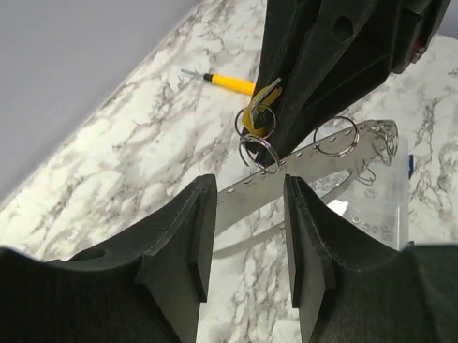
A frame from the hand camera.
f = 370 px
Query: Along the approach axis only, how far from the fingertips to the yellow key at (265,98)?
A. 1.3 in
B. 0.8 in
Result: A.
